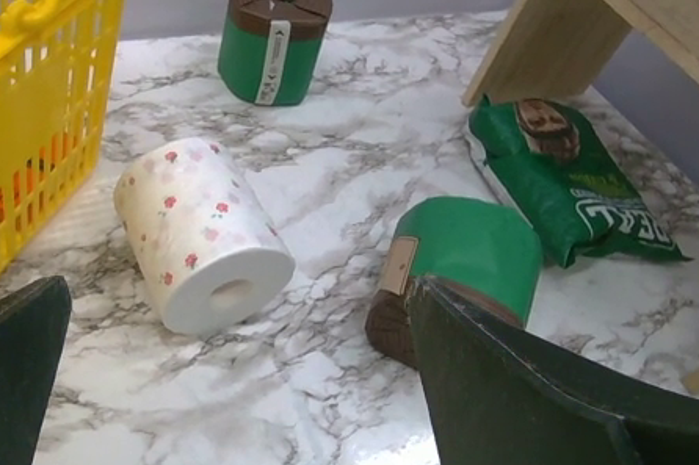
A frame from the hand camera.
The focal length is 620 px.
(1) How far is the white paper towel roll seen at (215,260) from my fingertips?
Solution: 269 millimeters.
